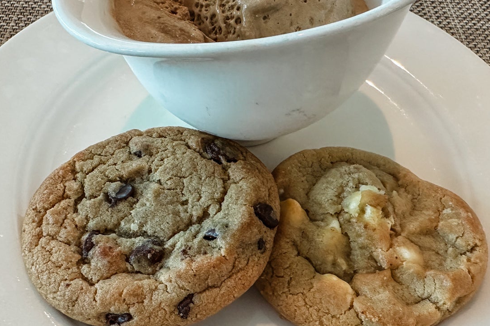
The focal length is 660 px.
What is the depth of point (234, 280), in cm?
19.8
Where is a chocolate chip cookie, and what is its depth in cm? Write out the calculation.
Position in the image: (151, 230)
Endpoints: (26, 260), (276, 198)
Size in the image = sqrt((276 - 26)^2 + (260 - 198)^2) = 258 px
Real size ≈ 8.1 cm
Distance = focal length * real size / size in the image = 660 * 8.1 / 258 = 20.7 cm
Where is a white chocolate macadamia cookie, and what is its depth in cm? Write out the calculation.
Position in the image: (368, 248)
Endpoints: (280, 224), (482, 278)
Size in the image = sqrt((482 - 280)^2 + (278 - 224)^2) = 209 px
Real size ≈ 6.7 cm
Distance = focal length * real size / size in the image = 660 * 6.7 / 209 = 21.2 cm
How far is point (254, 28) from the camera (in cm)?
21.5
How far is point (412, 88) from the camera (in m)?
0.275
